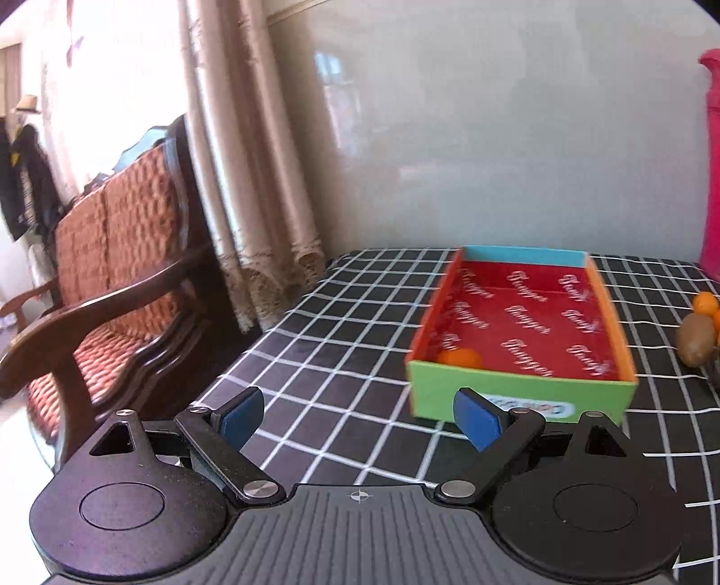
(1) Which sits further from the lens, the surface at (436, 186) or the surface at (224, 361)?
Solution: The surface at (224, 361).
(2) Which would the camera see as farther away: the surface at (342, 433) or the surface at (594, 391)?
Solution: The surface at (342, 433).
(3) i need the depth for the surface at (641, 362)
Answer in cm.
Solution: 24 cm.
(4) Which is more close to camera, the surface at (440, 241) or the surface at (423, 396)?
Solution: The surface at (423, 396).
(5) How far is it from the surface at (224, 361) over to the surface at (423, 396) (cm)?
Solution: 63 cm.
(6) Based on this photo, what's the distance between the surface at (440, 241) and the surface at (436, 186) (cm)?
Solution: 10 cm.
